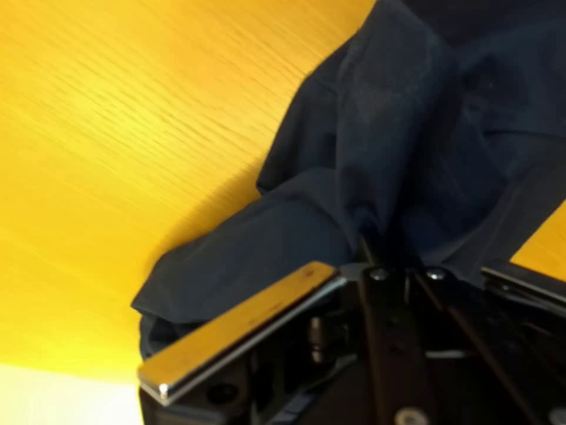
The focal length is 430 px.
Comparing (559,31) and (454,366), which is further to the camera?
(559,31)

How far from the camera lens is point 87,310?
373 mm

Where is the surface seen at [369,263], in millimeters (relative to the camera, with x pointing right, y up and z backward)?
(28, -17, -138)

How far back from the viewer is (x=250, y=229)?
26.9 centimetres

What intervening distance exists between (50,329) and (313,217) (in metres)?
0.282

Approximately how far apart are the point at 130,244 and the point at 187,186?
73mm

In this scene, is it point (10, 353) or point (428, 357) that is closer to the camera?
point (428, 357)

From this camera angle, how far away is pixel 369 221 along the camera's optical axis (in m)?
0.170

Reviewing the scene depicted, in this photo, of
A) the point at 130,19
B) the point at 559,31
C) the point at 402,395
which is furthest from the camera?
the point at 130,19

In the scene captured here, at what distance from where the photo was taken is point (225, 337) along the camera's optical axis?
100 millimetres

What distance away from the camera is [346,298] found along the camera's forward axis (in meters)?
0.123

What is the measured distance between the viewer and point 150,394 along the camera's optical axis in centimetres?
8.4

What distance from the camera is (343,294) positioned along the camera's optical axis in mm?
124

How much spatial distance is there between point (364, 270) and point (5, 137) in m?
0.268

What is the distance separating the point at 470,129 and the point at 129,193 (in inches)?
8.63

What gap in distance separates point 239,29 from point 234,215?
0.114 meters

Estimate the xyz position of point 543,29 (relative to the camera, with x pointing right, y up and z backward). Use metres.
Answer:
(0.124, 0.088, -0.199)

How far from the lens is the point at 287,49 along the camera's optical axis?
230mm

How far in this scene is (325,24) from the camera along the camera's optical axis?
220mm

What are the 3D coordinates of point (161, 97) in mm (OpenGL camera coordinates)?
(-70, 67, -258)

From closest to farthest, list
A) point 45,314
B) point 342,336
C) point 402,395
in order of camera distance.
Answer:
point 402,395
point 342,336
point 45,314

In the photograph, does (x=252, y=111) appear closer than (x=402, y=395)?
No

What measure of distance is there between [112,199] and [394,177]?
21.2 cm
